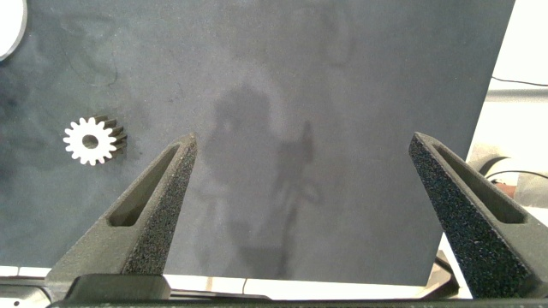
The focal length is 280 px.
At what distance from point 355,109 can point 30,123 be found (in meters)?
0.371

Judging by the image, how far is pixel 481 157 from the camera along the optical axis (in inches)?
48.34

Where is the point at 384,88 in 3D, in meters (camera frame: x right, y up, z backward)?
(0.134, 0.082, -0.347)

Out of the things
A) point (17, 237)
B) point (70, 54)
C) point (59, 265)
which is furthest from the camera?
point (17, 237)

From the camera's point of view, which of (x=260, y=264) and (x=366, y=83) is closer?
(x=366, y=83)

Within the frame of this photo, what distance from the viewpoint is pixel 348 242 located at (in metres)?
0.389

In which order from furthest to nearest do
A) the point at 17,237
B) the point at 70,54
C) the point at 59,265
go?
the point at 17,237
the point at 70,54
the point at 59,265

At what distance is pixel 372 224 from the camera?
38.8 centimetres

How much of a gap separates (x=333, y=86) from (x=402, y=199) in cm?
18.7

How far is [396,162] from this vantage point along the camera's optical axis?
37.2cm

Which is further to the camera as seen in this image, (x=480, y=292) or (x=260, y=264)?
(x=260, y=264)

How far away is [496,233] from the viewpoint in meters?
0.074

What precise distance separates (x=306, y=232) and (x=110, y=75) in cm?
30.3

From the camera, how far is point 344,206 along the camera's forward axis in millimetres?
376

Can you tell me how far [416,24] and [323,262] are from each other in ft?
1.090

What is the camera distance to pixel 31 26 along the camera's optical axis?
0.282m

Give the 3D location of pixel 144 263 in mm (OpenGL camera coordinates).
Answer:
(-36, -30, -75)

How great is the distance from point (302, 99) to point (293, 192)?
0.119 metres

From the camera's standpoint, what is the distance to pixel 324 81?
335 mm

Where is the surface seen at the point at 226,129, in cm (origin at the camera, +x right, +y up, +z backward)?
(-6.1, 3.0, -33.2)

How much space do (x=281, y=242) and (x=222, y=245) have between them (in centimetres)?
7.8

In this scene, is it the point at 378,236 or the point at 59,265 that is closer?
the point at 59,265

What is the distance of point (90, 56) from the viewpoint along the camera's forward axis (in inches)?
11.60
